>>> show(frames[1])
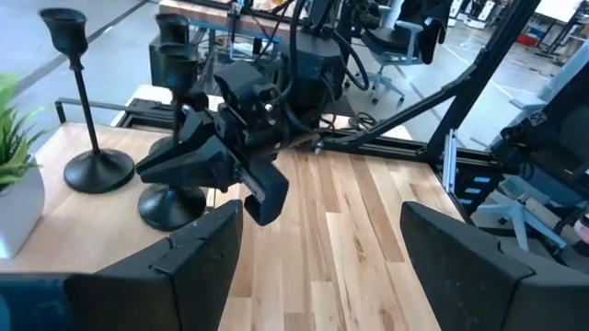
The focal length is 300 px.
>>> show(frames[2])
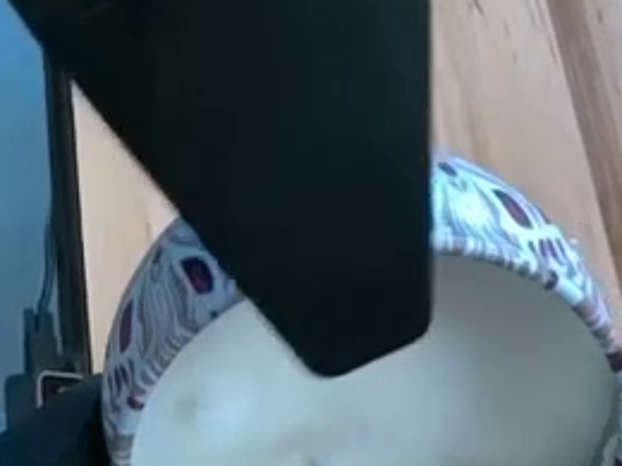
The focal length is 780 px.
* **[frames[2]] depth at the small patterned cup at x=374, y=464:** 10 centimetres.
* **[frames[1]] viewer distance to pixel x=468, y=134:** 297 centimetres.
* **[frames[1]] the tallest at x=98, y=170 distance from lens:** 32 centimetres.
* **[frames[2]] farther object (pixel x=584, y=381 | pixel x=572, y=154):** Pixel x=572, y=154.
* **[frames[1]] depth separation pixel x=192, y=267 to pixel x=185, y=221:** 24 centimetres.
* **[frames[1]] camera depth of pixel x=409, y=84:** 373 centimetres.
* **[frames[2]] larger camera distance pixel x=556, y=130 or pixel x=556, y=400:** Pixel x=556, y=130.
